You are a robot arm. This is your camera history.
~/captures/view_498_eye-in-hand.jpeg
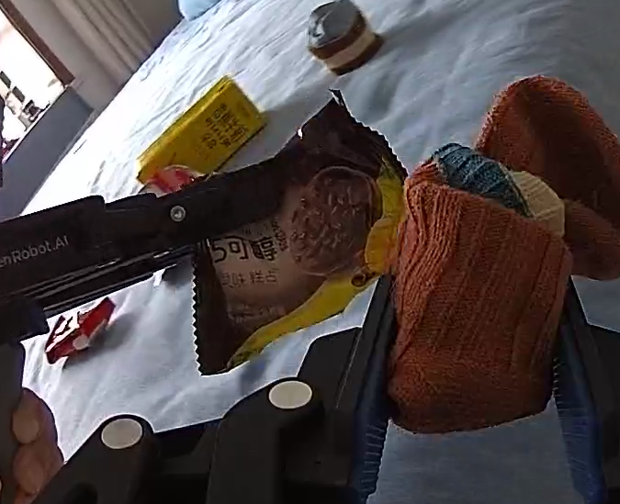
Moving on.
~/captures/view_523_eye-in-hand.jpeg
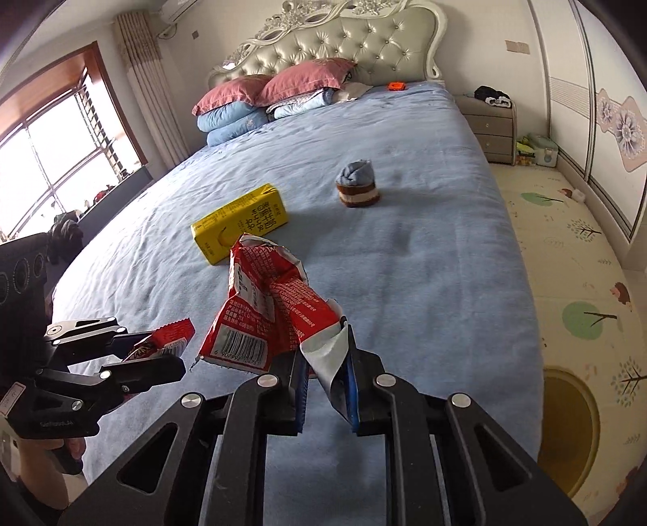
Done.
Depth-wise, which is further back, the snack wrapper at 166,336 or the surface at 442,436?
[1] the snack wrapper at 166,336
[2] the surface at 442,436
1
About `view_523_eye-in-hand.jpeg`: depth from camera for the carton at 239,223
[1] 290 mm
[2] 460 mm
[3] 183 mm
1
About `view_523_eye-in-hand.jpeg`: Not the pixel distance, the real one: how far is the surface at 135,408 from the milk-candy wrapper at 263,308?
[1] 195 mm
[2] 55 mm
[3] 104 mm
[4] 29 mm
1
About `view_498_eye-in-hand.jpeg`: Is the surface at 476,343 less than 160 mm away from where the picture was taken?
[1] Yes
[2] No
1
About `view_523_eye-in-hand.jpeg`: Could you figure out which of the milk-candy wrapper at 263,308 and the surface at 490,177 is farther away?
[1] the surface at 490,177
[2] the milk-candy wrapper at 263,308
1
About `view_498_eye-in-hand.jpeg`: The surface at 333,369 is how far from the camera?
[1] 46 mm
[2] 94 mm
2
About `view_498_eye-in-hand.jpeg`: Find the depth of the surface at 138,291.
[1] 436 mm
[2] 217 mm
1
